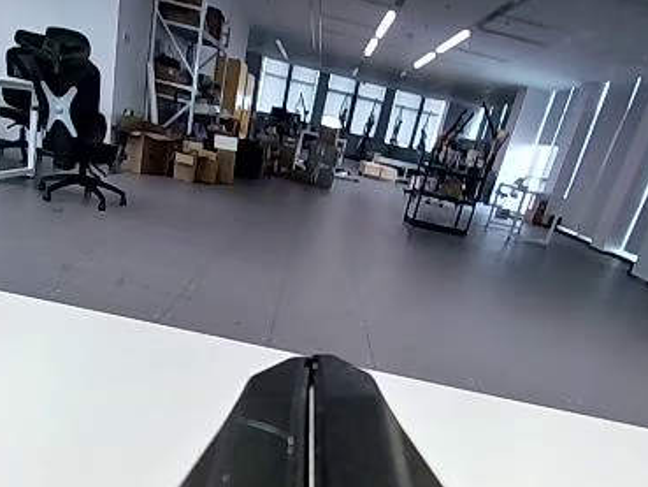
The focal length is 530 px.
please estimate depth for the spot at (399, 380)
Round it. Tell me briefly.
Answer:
44 cm.
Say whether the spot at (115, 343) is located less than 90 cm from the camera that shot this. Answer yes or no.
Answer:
Yes
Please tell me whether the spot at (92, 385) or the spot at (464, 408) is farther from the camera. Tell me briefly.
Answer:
The spot at (464, 408).
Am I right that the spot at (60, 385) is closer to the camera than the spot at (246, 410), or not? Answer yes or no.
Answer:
No
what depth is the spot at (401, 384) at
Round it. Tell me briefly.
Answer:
43 cm from the camera.
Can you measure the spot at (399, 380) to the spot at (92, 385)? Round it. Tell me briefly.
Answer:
24 cm
